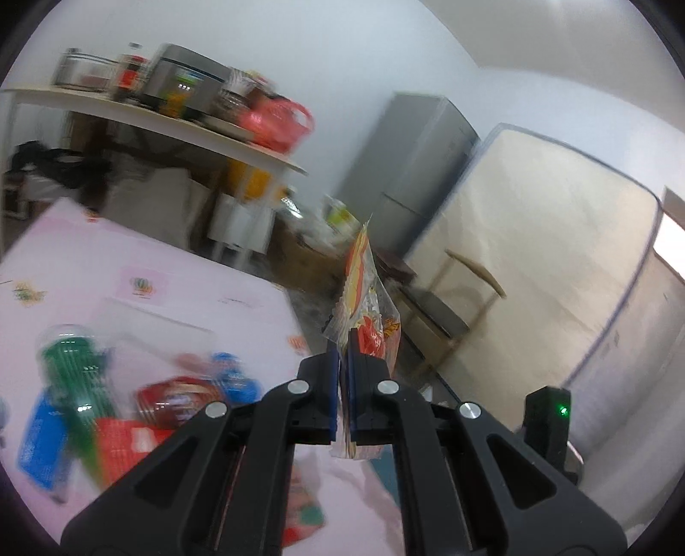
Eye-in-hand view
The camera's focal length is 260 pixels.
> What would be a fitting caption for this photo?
Gripper holding a packet above a cluttered table
> Checking: how far is the wall @ (557,240) from the grey fridge @ (411,171)? Tell me briefly.
Roughly 1.09 metres in a straight line.
> I'd like the distance from the camera to the wall @ (557,240). Tell me briefly.
Maybe 1.18 metres.
> What's the 3D distance the cluttered white table @ (171,128) to the point at (352,211)? Tell me briefly.
Approximately 1.59 metres.
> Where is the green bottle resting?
The green bottle is on the table with the pale pink cover.
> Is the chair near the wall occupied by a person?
No, nobody is sitting on the chair.
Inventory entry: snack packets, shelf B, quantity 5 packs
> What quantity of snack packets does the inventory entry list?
5 packs
> I want to know how far the grey fridge @ (411,171) is from the camera. Tell me briefly.
Estimated at 1.72 metres.
